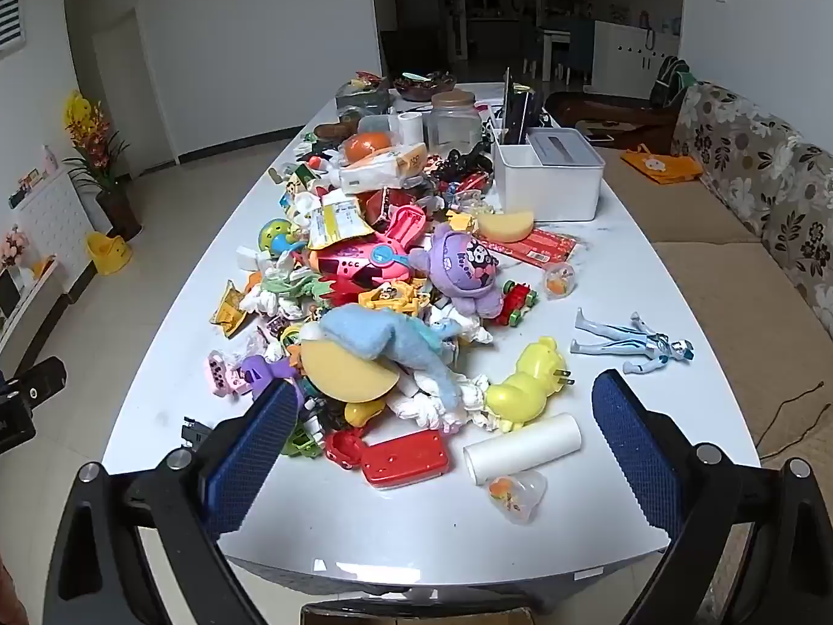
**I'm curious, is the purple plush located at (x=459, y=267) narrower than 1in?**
no

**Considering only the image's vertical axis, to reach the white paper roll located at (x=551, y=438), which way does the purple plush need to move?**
down

